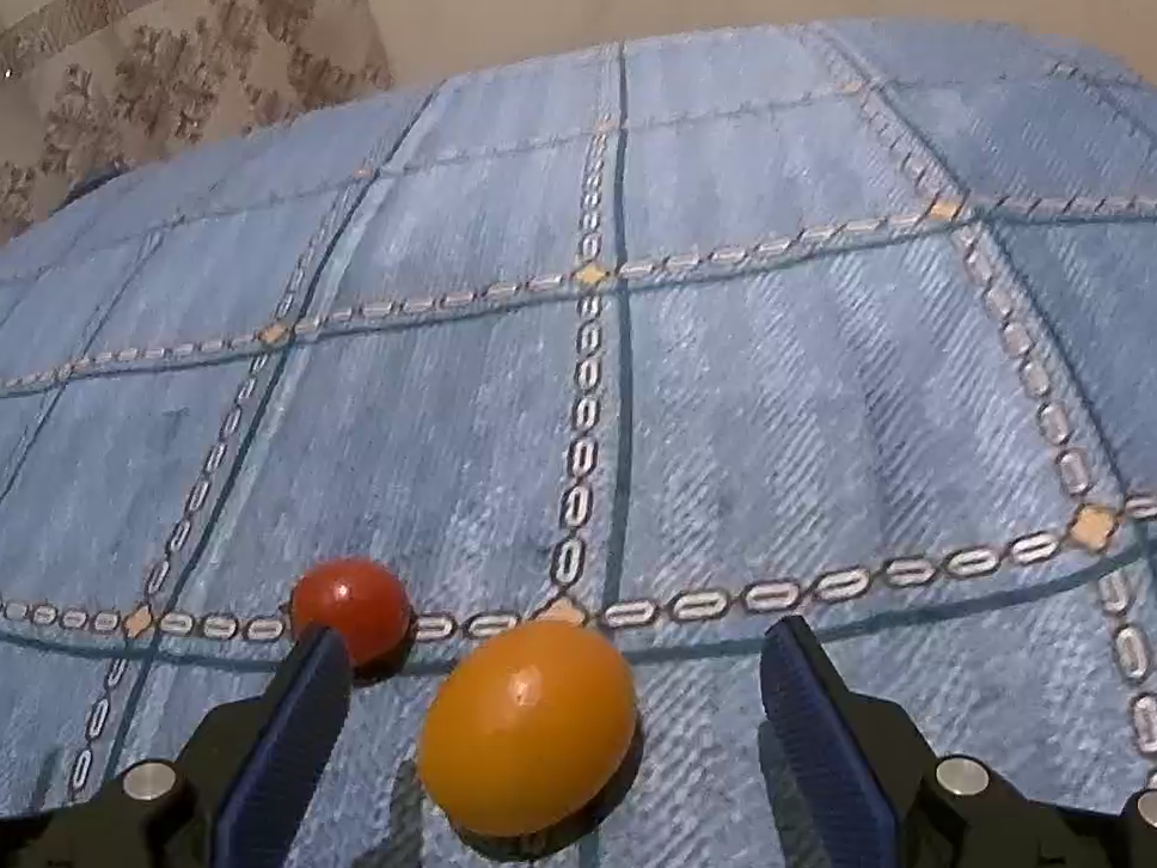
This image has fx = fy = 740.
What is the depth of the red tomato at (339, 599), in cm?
16.7
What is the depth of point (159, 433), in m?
0.25
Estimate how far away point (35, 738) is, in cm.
16.4
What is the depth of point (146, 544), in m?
0.21
